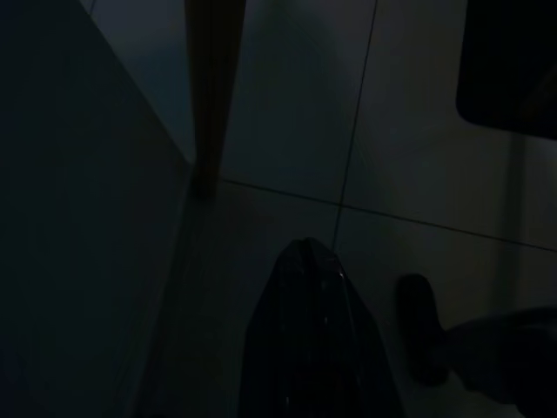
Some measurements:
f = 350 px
far object the desk leg seen at (213, 87) vs the spot at pixel (460, 40)	the spot at pixel (460, 40)
the spot at pixel (486, 242) observed depth	68.5 cm
direct distance the spot at pixel (506, 248)–the desk leg seen at (213, 87)	65.8 cm
the spot at pixel (506, 248) camera depth	68.6 cm
distance from camera to the spot at pixel (325, 324)	7.0 cm
deeper of the spot at pixel (216, 114) and the spot at pixel (211, 211)	the spot at pixel (211, 211)
the spot at pixel (230, 32) range from camera	26.4 cm
Euclidean the spot at pixel (486, 242)–the spot at pixel (230, 32)	64.9 cm
